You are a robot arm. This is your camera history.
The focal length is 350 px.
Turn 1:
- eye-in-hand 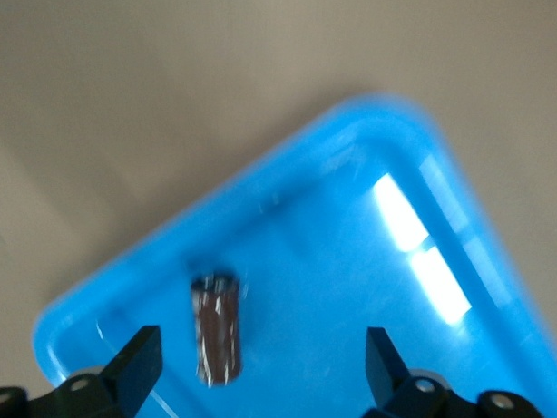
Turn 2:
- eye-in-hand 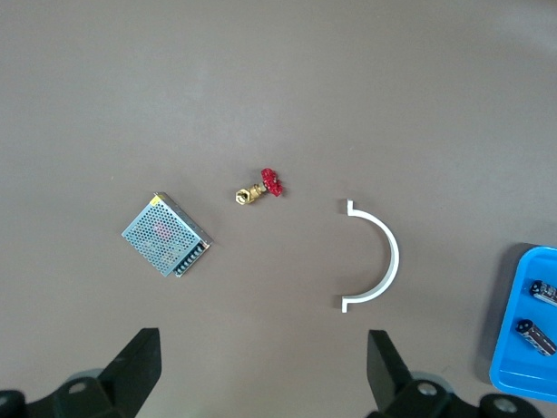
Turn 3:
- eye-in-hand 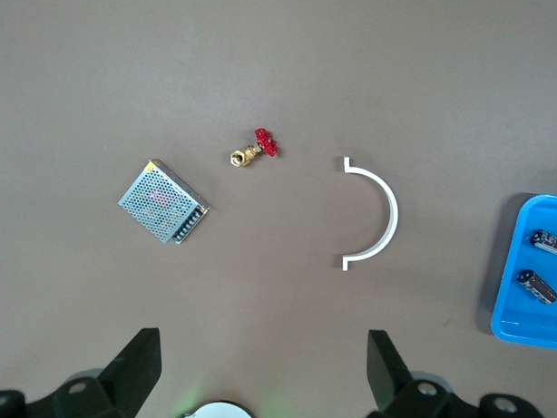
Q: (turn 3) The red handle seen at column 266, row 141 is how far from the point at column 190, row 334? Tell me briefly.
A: It's about 40.8 centimetres.
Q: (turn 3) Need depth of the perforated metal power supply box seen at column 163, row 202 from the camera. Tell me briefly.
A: I'd say 62.0 centimetres.
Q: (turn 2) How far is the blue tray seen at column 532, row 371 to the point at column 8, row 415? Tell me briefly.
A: Looks like 77.7 centimetres.
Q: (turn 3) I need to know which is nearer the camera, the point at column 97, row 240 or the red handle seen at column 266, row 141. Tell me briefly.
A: The red handle seen at column 266, row 141, I think.
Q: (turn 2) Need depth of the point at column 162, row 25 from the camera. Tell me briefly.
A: Close to 61.5 centimetres.
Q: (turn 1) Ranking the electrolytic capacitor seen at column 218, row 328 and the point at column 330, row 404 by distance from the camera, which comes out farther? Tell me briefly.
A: The point at column 330, row 404 is the farther one.
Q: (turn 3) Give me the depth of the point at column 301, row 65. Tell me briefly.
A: Close to 58.8 centimetres.
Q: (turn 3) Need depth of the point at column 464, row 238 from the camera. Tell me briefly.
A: Roughly 60.7 centimetres from the viewpoint.
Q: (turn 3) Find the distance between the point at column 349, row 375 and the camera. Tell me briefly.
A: Around 67.5 centimetres.
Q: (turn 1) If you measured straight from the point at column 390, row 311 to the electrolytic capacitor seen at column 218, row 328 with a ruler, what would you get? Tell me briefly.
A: 10.6 centimetres or so.
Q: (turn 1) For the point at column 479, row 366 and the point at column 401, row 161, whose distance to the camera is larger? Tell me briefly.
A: I'd go with the point at column 479, row 366.
